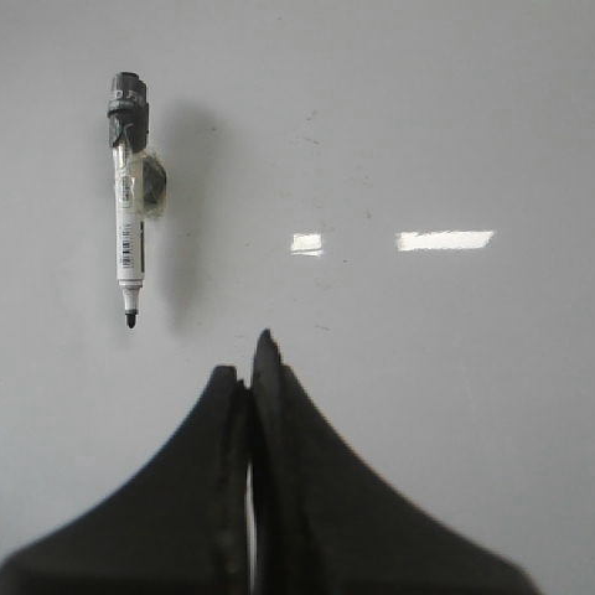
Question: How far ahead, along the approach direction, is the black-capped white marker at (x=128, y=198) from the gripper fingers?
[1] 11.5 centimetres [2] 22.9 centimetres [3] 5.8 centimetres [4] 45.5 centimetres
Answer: [2] 22.9 centimetres

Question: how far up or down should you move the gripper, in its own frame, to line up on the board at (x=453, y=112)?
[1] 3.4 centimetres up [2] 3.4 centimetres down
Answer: [1] 3.4 centimetres up

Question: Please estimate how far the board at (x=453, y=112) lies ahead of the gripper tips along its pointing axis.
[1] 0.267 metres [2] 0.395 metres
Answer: [1] 0.267 metres

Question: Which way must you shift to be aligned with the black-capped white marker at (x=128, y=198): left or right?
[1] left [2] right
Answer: [1] left

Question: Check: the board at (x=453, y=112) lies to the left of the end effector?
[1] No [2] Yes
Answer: [1] No

